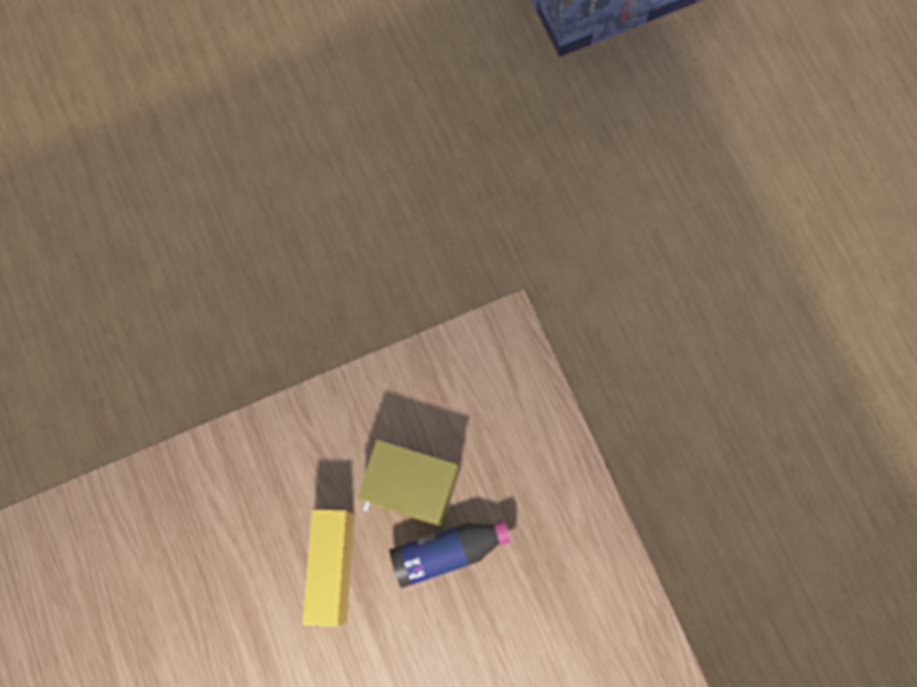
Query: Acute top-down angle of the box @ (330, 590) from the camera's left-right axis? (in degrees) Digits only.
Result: 87
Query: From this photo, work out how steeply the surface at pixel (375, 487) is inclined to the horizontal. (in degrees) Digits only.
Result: 0
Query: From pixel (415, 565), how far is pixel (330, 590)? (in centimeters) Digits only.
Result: 10.4
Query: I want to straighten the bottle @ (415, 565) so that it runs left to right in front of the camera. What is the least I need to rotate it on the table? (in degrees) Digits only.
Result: 18
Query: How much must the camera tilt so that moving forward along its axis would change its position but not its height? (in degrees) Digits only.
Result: 75
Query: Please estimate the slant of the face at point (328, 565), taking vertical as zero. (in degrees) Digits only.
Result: 90
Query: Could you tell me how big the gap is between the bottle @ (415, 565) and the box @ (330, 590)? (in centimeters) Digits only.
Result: 5.0
